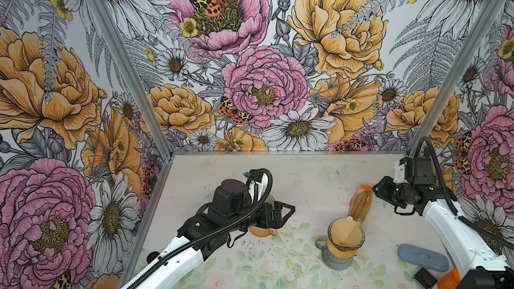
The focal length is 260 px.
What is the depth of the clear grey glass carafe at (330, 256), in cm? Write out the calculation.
Actual size ≈ 12.7 cm
Endpoints: (314, 246), (347, 267)
Size in the image = sqrt((347 - 314)^2 + (267 - 246)^2) = 39 px
Distance from the camera = focal length * actual size / size in the image = 260 * 12.7 / 39 = 84.7 cm
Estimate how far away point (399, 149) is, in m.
1.299
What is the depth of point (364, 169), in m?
1.214
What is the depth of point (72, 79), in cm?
70.9
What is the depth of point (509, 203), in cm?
75.7
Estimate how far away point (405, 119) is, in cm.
114.8
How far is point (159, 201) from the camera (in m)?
1.070
